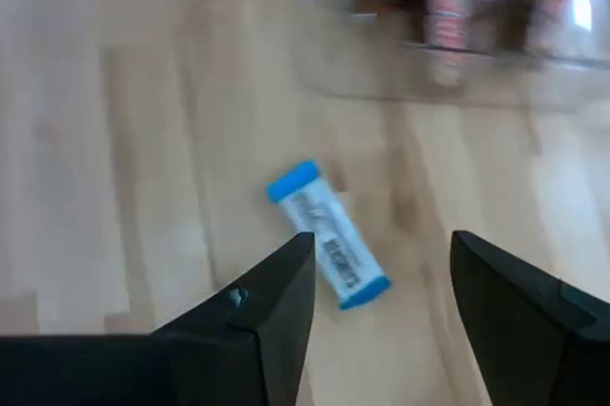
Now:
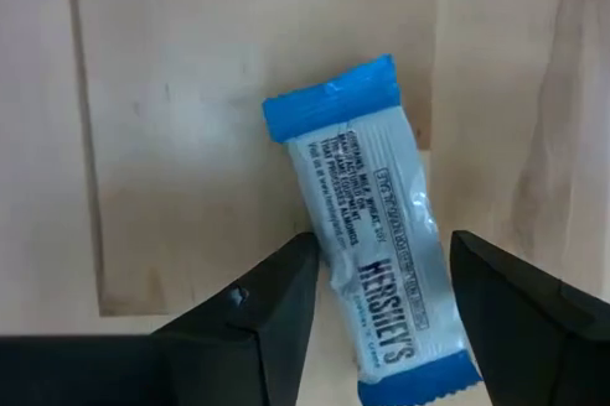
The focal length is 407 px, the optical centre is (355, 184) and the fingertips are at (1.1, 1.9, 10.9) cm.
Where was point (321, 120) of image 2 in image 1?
[290, 189]
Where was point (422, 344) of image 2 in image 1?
[361, 275]
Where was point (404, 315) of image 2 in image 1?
[349, 262]
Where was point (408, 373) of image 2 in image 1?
[359, 291]
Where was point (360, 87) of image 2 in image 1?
[303, 174]
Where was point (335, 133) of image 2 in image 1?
[296, 193]
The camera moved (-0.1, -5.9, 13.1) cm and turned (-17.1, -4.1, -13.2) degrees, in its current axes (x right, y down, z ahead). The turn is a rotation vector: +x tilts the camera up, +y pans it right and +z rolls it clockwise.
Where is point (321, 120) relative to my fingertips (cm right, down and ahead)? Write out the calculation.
Match in image 1: (290, 189)
Lens distortion: small
Corrected for the turn = (290, 189) rotated by (17.1, 4.1, 13.2) degrees = (332, 53)
Disparity in y = 53 - 120 = -67 px
Pixels from centre = 53 - 184 = -131 px
Depth = (focal length · move down - pixels from centre · move ahead) / disparity = (407 · (-5.9) - (-131) · 13.1) / (-67) = (-2401.3 - (-1716.1)) / (-67) = -685.2 / (-67) = 10.2 cm
Right of the camera = (x - centre x) · depth / focal length = (321 - 355) · 10.2 / 407 = -0.9 cm
Down from the camera = (y - centre y) · depth / focal length = (120 - 184) · 10.2 / 407 = -1.6 cm
Offset = (right, down, depth) - fingertips = (-0.9, -1.6, 10.2) - (1.1, 1.9, 10.9) = (-2.0, -3.5, -0.7) cm
Between the fingers? no
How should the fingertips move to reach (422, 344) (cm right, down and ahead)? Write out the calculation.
Match in image 1: (361, 275)
Lens distortion: small
Corrected for the turn = (361, 275) rotated by (17.1, 4.1, 13.2) degrees = (383, 155)
Disparity in y = 155 - 344 = -189 px
Pixels from centre = 155 - 184 = -29 px
Depth = (focal length · move down - pixels from centre · move ahead) / disparity = (407 · (-5.9) - (-29) · 13.1) / (-189) = (-2401.3 - (-379.9)) / (-189) = -2021.4 / (-189) = 10.7 cm
Right of the camera = (x - centre x) · depth / focal length = (422 - 355) · 10.7 / 407 = 1.8 cm
Down from the camera = (y - centre y) · depth / focal length = (344 - 184) · 10.7 / 407 = 4.2 cm
Offset = (right, down, depth) - fingertips = (1.8, 4.2, 10.7) - (1.1, 1.9, 10.9) = (0.7, 2.3, -0.2) cm
Between the fingers? no
